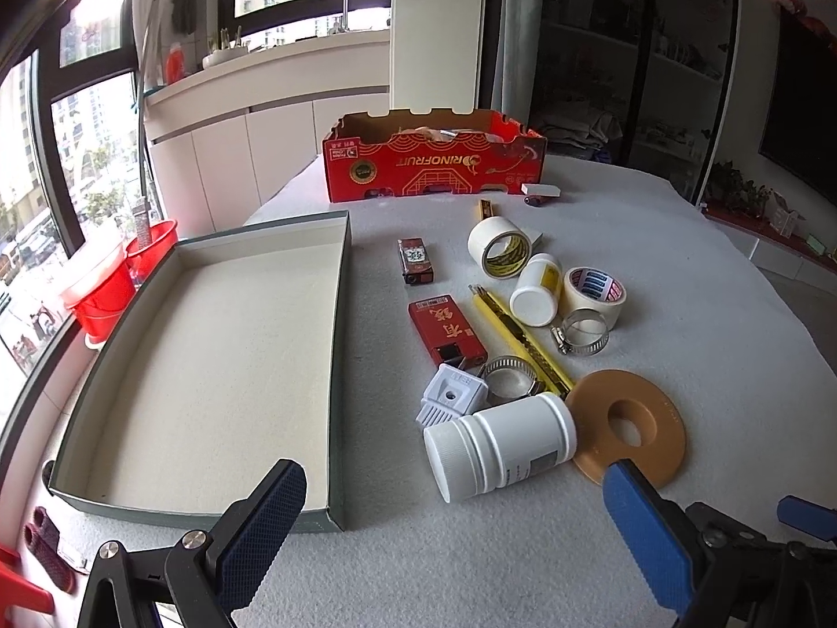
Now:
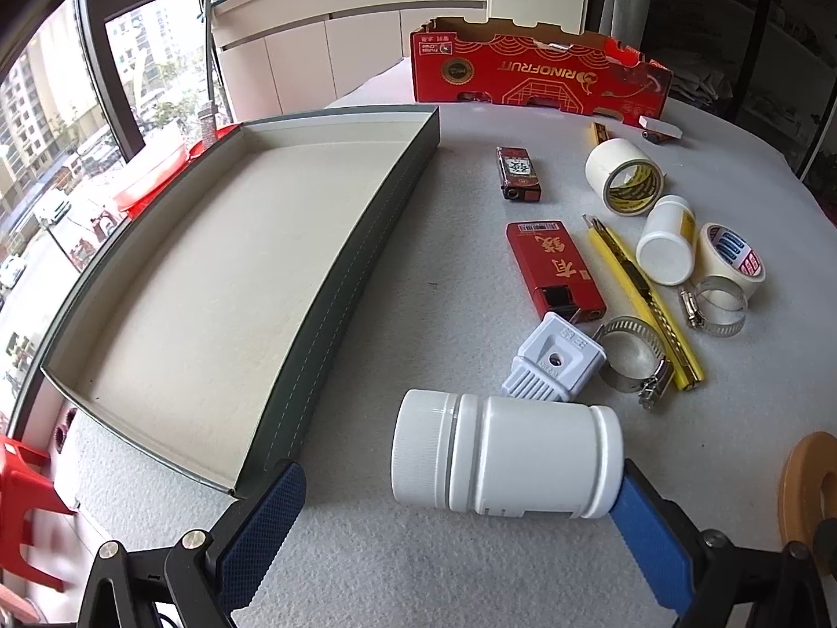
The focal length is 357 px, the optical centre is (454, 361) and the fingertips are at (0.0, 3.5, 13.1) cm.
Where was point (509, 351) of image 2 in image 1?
[418, 396]
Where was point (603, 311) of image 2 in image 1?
[485, 356]
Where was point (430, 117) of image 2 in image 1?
[341, 225]
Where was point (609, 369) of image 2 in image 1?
[493, 396]
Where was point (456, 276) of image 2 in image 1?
[374, 349]
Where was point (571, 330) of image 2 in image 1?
[458, 373]
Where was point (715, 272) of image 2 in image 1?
[578, 307]
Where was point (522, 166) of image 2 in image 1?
[418, 254]
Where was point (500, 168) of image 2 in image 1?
[401, 258]
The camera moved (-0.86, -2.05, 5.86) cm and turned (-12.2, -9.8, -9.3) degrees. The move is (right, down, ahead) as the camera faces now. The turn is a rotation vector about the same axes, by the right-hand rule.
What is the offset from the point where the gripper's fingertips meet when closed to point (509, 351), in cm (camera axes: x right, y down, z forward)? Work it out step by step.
Same point in image 1: (418, 396)
Lens distortion: small
With the camera's turn undone = (418, 396) rotated by (12.2, 9.8, 9.3) degrees = (480, 319)
Shift in y = 319 − 351 = -32 px
Pixels from centre = 319 − 361 = -42 px
Depth = (focal length × move down − pixels from centre × move ahead) ÷ shift = (357 × (-2.05) − (-42) × 5.86) ÷ (-32) = (-731.85 − (-246.12)) ÷ (-32) = -485.73 ÷ (-32) = 15.2 cm
Right of the camera = (x − centre x) × depth ÷ focal length = (509 − 454) × 15.2 ÷ 357 = 2.3 cm
Down from the camera = (y − centre y) × depth ÷ focal length = (351 − 361) × 15.2 ÷ 357 = -0.4 cm
Offset = (right, down, depth) − fingertips = (2.3, -0.4, 15.2) − (0.0, 3.5, 13.1) = (2.3, -3.9, 2.1) cm
Between the fingers? no
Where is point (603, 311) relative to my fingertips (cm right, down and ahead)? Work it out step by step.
Same point in image 1: (485, 356)
Lens distortion: too large to triangulate
Depth by eye ≈ 16.0 cm
Right of the camera ≈ 7.2 cm
Down from the camera ≈ -2.4 cm
Offset = (right, down, depth) − fingertips = (7.2, -2.4, 16.0) − (0.0, 3.5, 13.1) = (7.2, -5.9, 2.9) cm
Between the fingers? no
